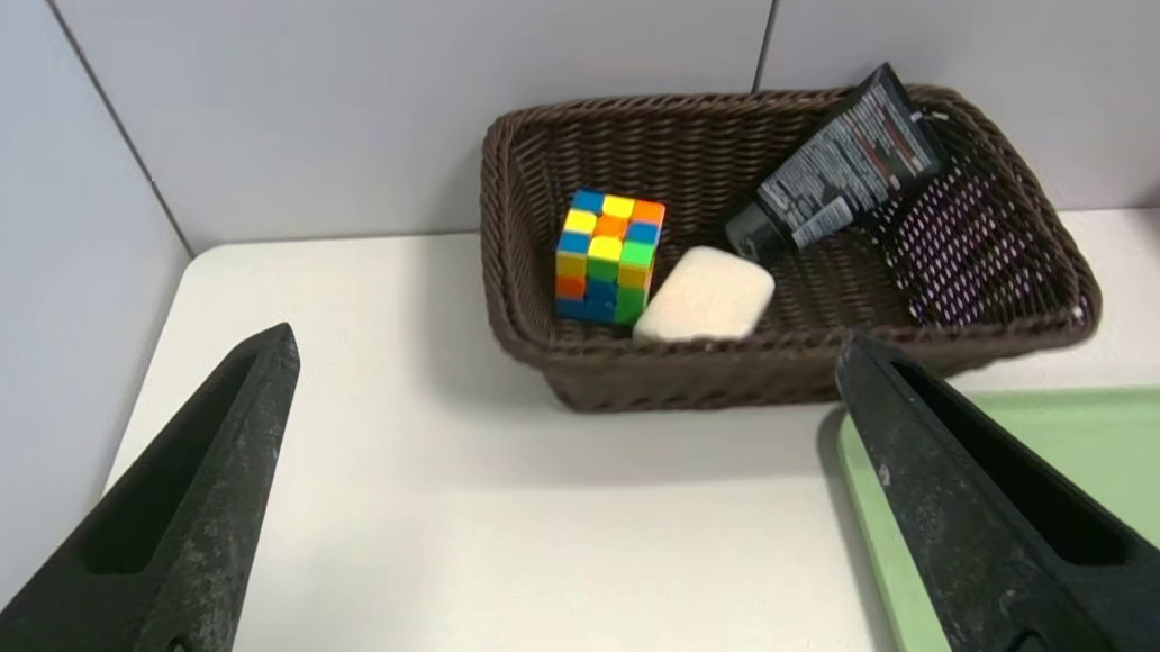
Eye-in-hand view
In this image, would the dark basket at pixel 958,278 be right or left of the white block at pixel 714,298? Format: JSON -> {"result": "right"}
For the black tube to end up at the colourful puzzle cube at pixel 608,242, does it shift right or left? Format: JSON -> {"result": "left"}
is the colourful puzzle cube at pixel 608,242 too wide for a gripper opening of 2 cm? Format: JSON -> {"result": true}
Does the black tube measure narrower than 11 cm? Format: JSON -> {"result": true}
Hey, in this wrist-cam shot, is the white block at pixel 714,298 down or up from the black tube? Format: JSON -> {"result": "down"}
